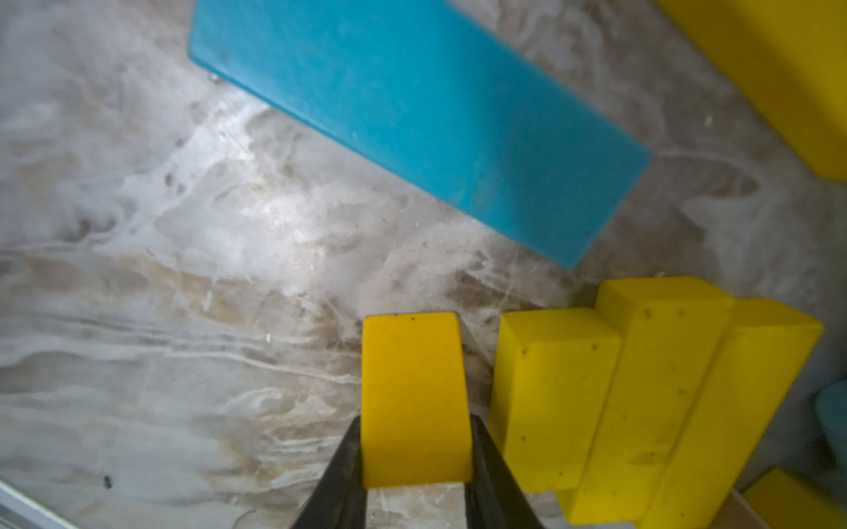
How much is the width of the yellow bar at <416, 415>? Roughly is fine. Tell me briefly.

The yellow bar at <416, 415> has a width of 0.03 m.

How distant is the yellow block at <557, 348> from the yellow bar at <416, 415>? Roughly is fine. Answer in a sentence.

The Euclidean distance from the yellow bar at <416, 415> to the yellow block at <557, 348> measures 0.04 m.

